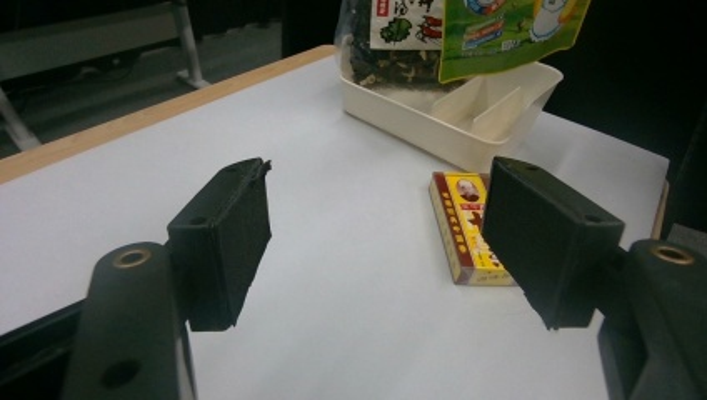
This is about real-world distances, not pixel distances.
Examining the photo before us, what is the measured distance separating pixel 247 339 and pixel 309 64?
47.2 centimetres

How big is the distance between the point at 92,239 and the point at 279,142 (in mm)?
207

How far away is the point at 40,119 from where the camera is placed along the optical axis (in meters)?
1.55

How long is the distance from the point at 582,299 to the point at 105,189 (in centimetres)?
39.3

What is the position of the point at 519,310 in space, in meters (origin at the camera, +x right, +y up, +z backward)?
(0.131, -0.087, -0.284)

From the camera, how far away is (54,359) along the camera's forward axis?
6.0 cm

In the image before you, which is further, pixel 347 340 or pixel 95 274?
pixel 347 340

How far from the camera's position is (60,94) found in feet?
5.60

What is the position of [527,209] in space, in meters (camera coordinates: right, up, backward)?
(0.043, -0.002, -0.090)

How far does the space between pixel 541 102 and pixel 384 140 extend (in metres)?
0.18

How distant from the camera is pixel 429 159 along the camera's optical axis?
424 millimetres

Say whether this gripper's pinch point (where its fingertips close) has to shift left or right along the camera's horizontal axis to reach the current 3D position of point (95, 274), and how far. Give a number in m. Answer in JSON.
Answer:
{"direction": "left", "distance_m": 0.052}

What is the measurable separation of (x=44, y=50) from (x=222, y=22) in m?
1.14

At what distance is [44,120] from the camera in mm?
1543

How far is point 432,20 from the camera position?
1.359 feet

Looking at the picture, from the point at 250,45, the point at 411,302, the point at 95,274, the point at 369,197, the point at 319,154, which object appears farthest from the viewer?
the point at 250,45

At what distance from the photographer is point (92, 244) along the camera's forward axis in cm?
29.7

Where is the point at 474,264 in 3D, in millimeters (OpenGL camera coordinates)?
(95, -50, -285)

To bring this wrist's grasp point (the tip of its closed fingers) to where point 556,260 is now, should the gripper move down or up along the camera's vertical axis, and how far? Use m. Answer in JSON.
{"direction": "down", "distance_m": 0.018}

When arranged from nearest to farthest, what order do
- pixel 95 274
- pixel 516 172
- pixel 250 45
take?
pixel 95 274 → pixel 516 172 → pixel 250 45

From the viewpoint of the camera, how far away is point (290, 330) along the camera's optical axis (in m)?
0.26

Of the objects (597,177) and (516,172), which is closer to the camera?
(516,172)

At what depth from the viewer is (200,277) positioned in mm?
75

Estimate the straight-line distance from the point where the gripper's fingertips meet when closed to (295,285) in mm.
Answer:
197

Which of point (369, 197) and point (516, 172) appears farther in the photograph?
point (369, 197)

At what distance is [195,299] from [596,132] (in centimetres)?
57.5

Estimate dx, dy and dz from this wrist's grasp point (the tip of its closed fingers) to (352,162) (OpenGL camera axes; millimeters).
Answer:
(-6, 38, -300)
